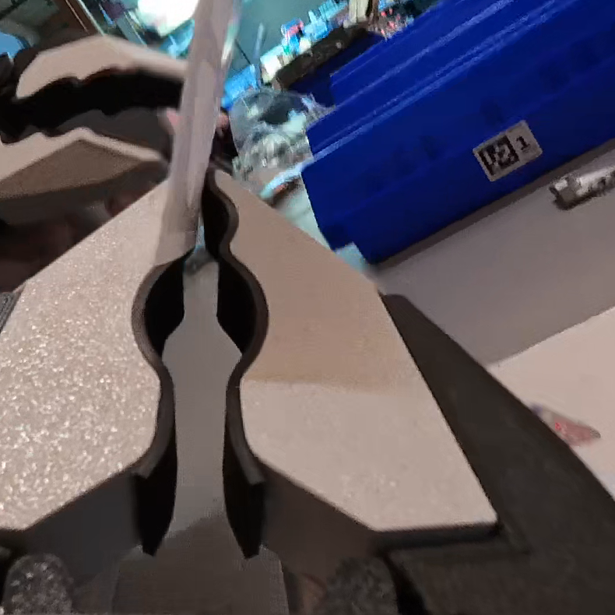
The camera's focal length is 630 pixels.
Tell me the distance from the viewpoint to the surface at (460, 150).
Answer:
Approximately 0.478 metres.
Need depth of the surface at (217, 335) from the camera.
Answer:
Approximately 0.589 metres.
I want to know how far the surface at (199, 564) is from the camera.
Answer:
Approximately 0.321 metres.
How far would I have to move to get from the surface at (13, 61) to the surface at (195, 309) in a straight line?
Answer:
Approximately 0.486 metres.
Tell me how far into the scene the surface at (195, 309) sits, measured from the camera.
Answer:
Approximately 0.702 metres.
Looking at this photo, what's the depth of the surface at (13, 61)?
Answer:
Approximately 0.226 metres.
